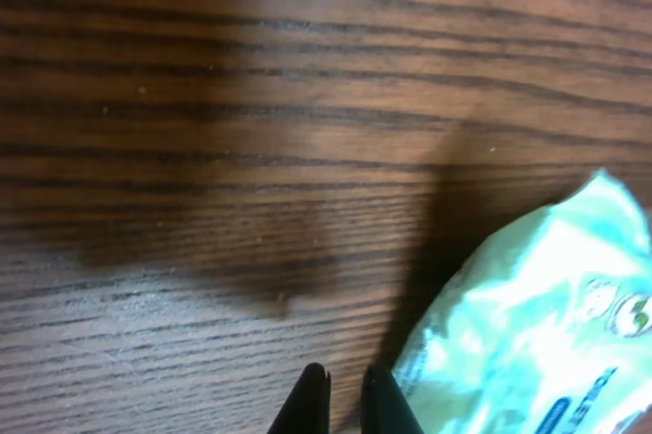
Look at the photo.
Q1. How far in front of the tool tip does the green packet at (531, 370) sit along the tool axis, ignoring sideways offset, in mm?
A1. 9 millimetres

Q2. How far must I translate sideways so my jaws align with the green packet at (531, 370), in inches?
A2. right 1.9 inches

